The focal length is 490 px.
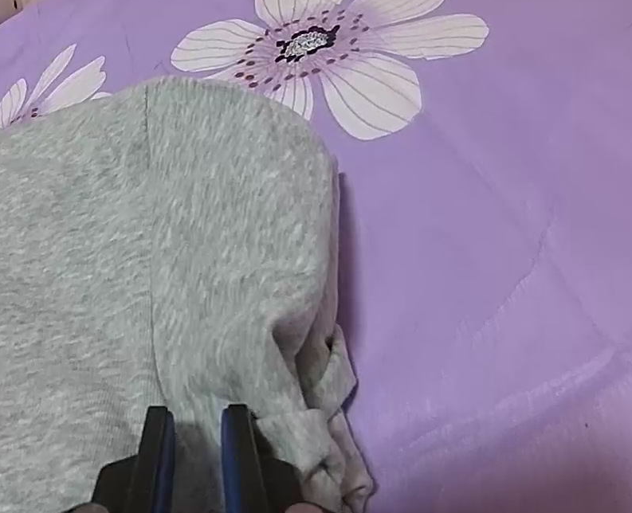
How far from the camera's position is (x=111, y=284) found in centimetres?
15.6

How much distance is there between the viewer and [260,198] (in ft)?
0.493

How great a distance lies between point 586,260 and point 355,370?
8.9 centimetres

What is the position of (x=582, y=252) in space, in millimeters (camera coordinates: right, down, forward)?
(95, -4, 154)

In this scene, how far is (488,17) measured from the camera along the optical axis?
11.11 inches

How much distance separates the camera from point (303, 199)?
15.0 centimetres

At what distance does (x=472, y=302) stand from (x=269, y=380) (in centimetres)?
7.4

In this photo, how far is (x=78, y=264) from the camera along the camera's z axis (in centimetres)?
16.4

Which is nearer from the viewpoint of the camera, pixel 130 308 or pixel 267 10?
pixel 130 308

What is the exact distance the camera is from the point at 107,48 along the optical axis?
16.11 inches

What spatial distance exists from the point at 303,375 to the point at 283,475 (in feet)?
0.144

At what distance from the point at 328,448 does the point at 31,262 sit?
0.134 meters

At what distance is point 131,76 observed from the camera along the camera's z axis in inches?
14.39

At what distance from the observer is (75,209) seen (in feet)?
0.599

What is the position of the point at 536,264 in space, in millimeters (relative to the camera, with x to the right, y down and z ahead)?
(76, 1, 156)

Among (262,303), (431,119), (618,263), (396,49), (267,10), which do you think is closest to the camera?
(262,303)

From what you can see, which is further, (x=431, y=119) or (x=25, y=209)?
(x=431, y=119)
